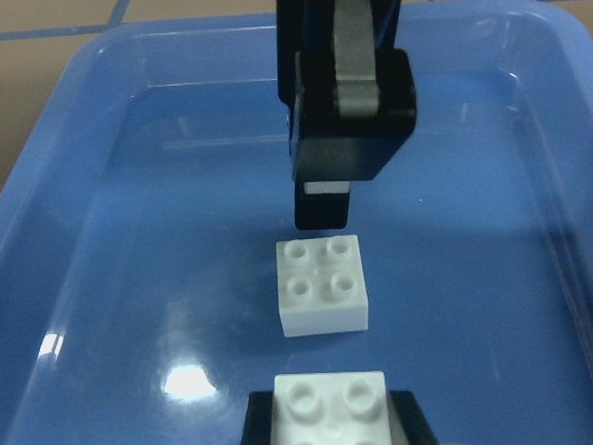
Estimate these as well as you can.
Prompt: How far from the camera would you say the surface at (480, 243) is in m? A rough figure will do. Reply in plain English.
Response: 0.22 meters or so.

Prompt: Depth estimate for the surface at (187, 264), please. I need it in m. A rough figure will do. Reply in plain English.
Response: It's roughly 0.23 meters from the lens.

Prompt: does the surface at (173, 428) sit closer to the lens than the surface at (325, 82) does
(Y/N)
Response: N.

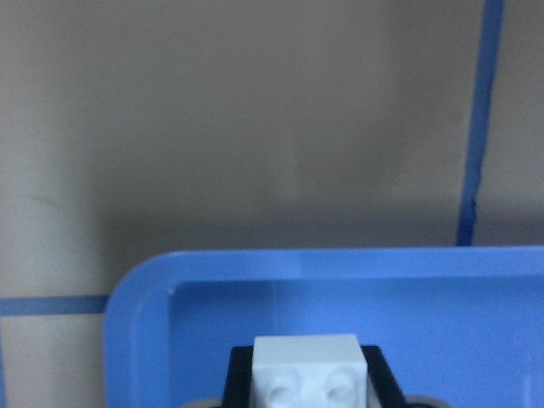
Prompt: How far from the camera would you say the surface at (464, 388) is in m? A rough figure will do. Reply in plain English.
Response: 0.27 meters or so.

Prompt: Depth estimate for the surface at (258, 370), please. I need it in m. A rough figure will do. Reply in plain English.
Response: It's roughly 0.13 meters from the lens.

Prompt: does the surface at (193, 253) sit closer to the lens than the surface at (467, 165) does
(Y/N)
Response: Y.

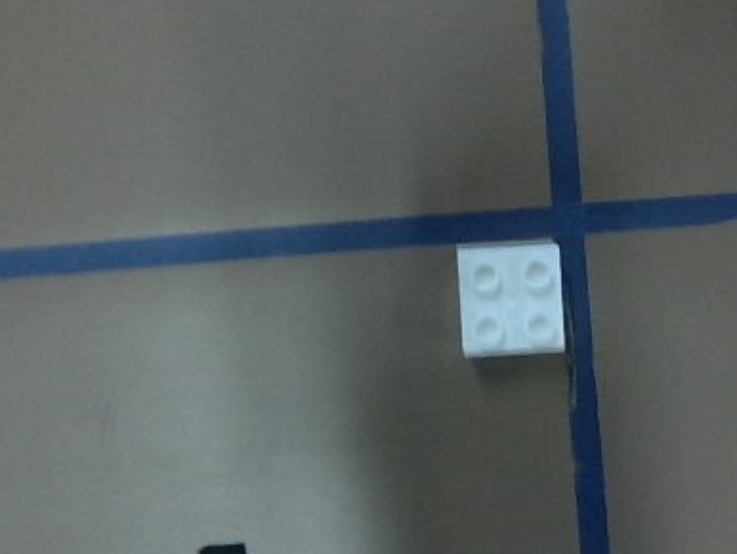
Prompt: How far from the camera would you say the surface at (294, 277) is in m? A rough figure will do. Reply in plain English.
Response: 0.30 meters or so.

Prompt: Depth estimate for the surface at (646, 509), please. I need it in m. A rough figure will do. Reply in plain English.
Response: It's roughly 0.30 meters from the lens.

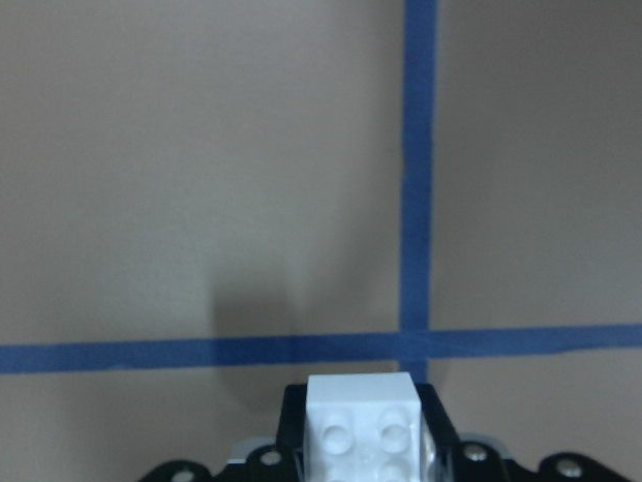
Prompt: How far from the camera would you say the surface at (478, 182) is in m? A rough figure will do. Reply in plain English.
Response: 0.16 meters or so.

Prompt: Depth estimate for the surface at (347, 175), please. I need it in m. A rough figure will do. Reply in plain English.
Response: It's roughly 0.16 meters from the lens.

